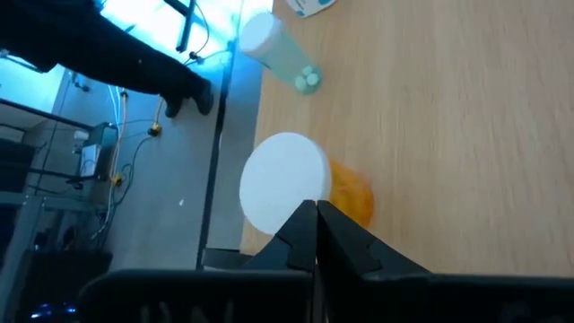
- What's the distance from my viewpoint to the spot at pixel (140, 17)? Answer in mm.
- 2960 millimetres.
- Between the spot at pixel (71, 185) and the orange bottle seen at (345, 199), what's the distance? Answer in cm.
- 362.6 centimetres.
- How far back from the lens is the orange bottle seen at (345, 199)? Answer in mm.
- 143 millimetres.
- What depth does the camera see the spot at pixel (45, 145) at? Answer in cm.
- 325.9 centimetres.
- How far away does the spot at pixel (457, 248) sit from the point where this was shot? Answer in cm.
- 13.7 centimetres.
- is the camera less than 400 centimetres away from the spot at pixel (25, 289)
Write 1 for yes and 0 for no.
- 1
